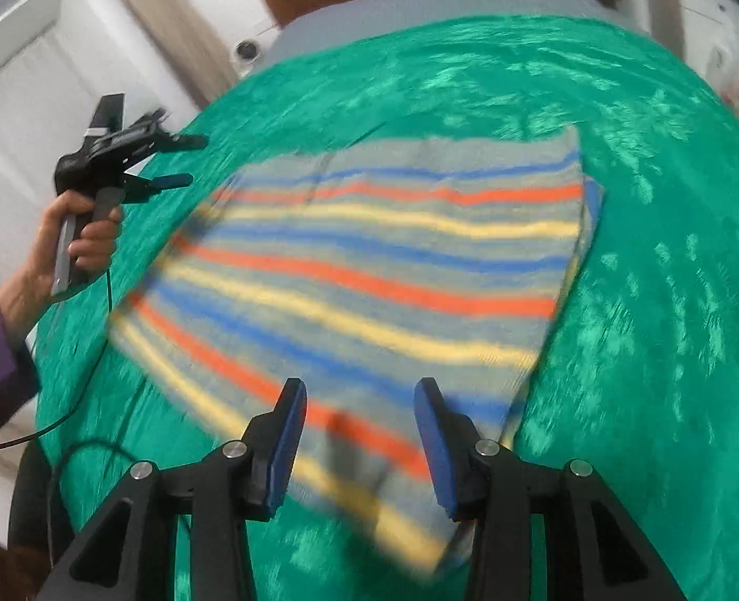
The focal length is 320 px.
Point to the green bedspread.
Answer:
(641, 310)

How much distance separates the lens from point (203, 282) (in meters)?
0.26

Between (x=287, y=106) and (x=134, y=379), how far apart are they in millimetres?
484

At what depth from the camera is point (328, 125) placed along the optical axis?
0.35m

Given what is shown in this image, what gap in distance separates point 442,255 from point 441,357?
6.1 cm

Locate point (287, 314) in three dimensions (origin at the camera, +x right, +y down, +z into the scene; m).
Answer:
(-0.052, 0.009, 0.200)

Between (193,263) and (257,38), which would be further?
(257,38)

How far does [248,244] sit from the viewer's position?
0.842 ft

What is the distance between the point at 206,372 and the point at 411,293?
0.15m

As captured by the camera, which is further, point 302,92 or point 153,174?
point 153,174

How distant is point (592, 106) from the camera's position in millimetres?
196

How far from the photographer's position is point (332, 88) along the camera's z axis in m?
0.44

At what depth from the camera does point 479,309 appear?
0.15 metres

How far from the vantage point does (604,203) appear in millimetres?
152

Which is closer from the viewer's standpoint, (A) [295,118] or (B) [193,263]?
(B) [193,263]

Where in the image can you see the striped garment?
(380, 279)

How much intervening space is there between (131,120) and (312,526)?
265.7cm

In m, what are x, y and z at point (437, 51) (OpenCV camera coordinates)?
(0.116, -0.401, 0.394)

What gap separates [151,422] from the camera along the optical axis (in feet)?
0.65
